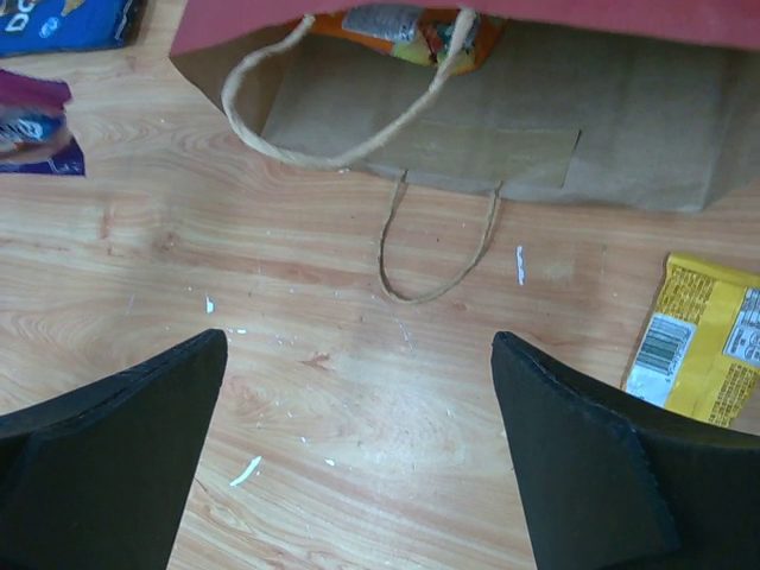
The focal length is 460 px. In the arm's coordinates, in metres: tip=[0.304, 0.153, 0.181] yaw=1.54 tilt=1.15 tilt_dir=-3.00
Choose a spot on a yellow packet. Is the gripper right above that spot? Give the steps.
Yellow packet: at (695, 367)
Spot straight below the gripper: (459, 371)
Error right in the image: about 0.126 m
Error up in the image: about -0.002 m
Image right, in the arm's axes = (cos(yaw), sin(yaw)) = (cos(1.54), sin(1.54)) = (0.031, 1.000)
Image up, in the arm's axes = (-sin(yaw), cos(yaw)) = (-1.000, 0.031)
Move = error right * image right + error up * image up = 0.126 * (0.031, 1.000) + (-0.002) * (-1.000, 0.031) = (0.006, 0.126) m
New position = tip + move = (0.304, 0.153) + (0.006, 0.126) = (0.310, 0.279) m
Distance to move = sqrt(0.006^2 + 0.126^2) = 0.126 m
Lined up (within 0.02 m)? 0.126 >= 0.02, so no
